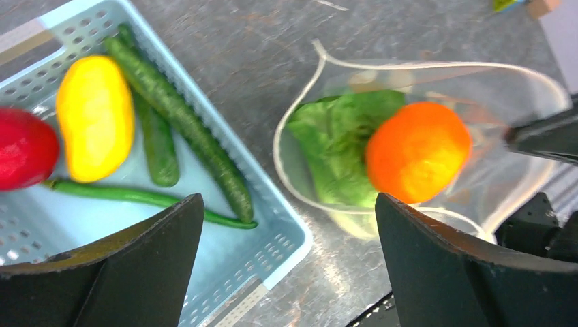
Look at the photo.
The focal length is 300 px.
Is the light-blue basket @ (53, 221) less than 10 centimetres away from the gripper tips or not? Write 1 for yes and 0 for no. 0
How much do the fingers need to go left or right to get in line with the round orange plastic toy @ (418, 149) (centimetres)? Roughly 8.2 centimetres to the right for the round orange plastic toy @ (418, 149).
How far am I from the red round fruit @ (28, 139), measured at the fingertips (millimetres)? Close to 245 millimetres.
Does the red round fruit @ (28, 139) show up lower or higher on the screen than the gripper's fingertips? The red round fruit @ (28, 139) is higher in the image.
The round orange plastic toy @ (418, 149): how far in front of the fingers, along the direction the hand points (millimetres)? About 46 millimetres.
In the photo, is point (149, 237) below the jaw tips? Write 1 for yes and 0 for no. 1.
